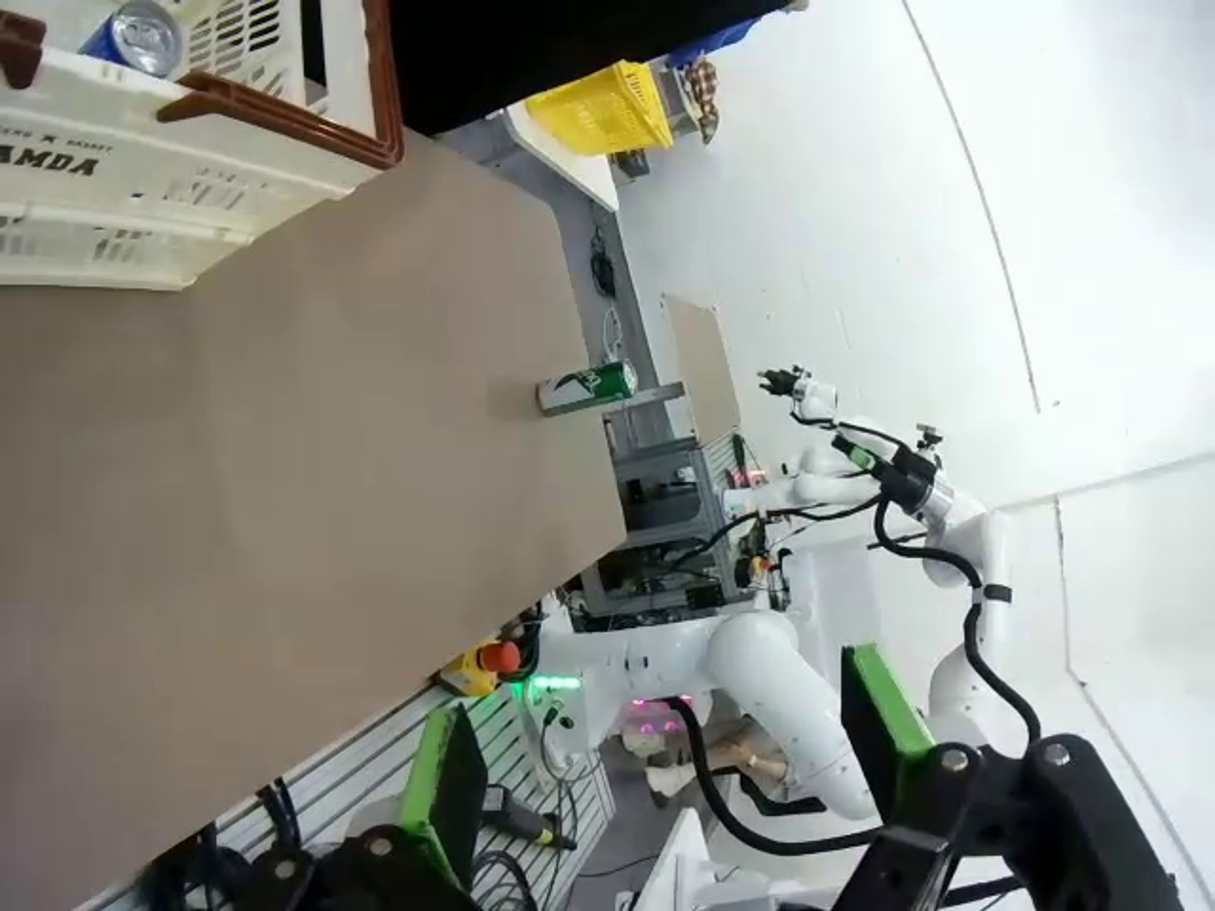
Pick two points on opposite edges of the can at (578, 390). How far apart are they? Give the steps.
True size ≈ 14.3 cm
Edges: (538, 401), (637, 376)
Apparent size = √((637 − 538)² + (401 − 376)²) = 102 px
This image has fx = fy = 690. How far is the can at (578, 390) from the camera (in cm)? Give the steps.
Depth = focal length × true size ÷ apparent size = 690 × 14.3 ÷ 102 = 96.7 cm
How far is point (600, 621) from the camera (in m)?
2.936
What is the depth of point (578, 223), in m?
4.123
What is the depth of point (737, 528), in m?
2.707
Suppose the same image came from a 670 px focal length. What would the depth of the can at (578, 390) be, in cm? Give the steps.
Depth = focal length × true size ÷ apparent size = 670 × 14.3 ÷ 102 = 93.9 cm
